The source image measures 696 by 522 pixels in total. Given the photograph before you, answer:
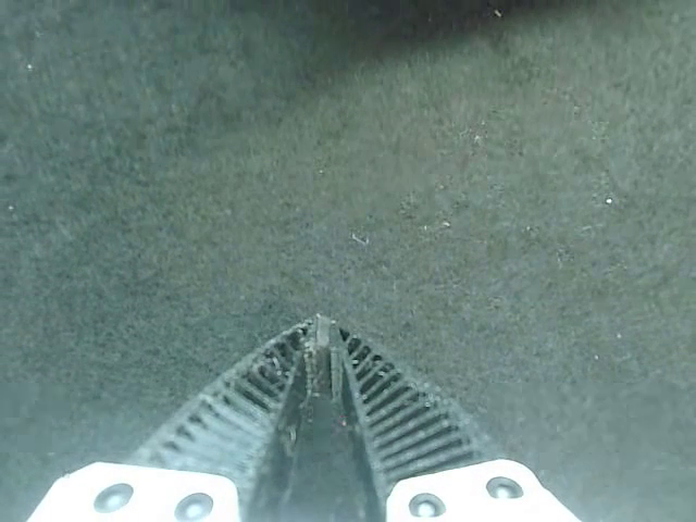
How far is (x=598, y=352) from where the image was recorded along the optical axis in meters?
0.143

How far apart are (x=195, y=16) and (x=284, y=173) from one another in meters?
0.058

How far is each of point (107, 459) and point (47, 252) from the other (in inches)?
2.56

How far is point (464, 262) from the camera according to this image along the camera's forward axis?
14.7 cm

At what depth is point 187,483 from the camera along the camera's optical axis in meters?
0.074

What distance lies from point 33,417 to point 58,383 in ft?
0.041

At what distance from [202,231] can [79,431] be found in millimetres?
70

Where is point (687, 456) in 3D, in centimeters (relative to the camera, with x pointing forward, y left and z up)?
(13.9, -9.8, -5.7)

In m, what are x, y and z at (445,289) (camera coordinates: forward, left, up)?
(0.146, -0.030, -0.010)

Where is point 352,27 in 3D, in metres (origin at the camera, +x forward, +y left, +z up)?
(0.154, -0.003, 0.071)

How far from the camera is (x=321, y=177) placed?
0.151 m

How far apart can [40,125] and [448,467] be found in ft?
0.507

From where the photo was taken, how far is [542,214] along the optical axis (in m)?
0.147

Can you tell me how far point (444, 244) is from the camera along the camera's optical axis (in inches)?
5.80

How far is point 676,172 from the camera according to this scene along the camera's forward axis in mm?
145

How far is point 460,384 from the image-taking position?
0.472 ft

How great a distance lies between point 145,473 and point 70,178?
0.111m

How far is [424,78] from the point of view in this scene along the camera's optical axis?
0.498 feet
